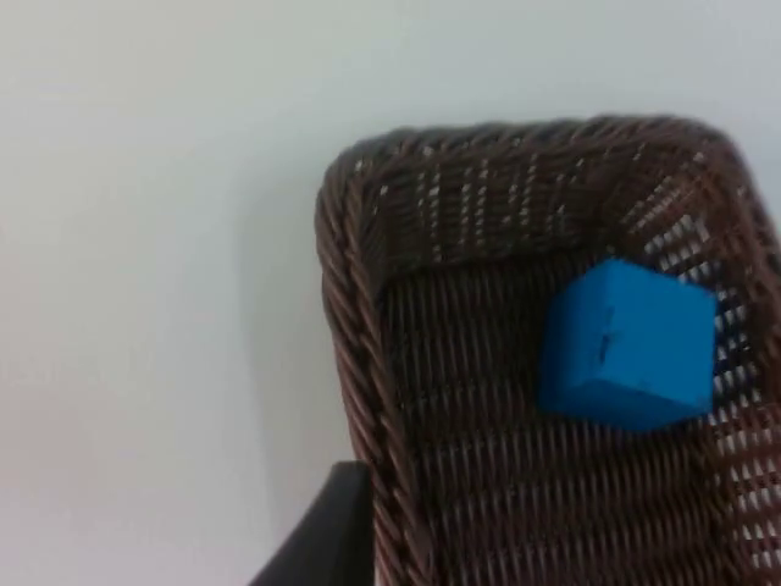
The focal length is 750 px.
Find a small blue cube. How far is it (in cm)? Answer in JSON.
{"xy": [630, 332], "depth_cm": 28.5}
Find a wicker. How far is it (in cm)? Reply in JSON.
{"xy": [452, 228], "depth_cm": 32.3}
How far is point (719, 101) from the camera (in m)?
0.422
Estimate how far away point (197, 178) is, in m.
0.333
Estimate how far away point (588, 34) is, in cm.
41.3
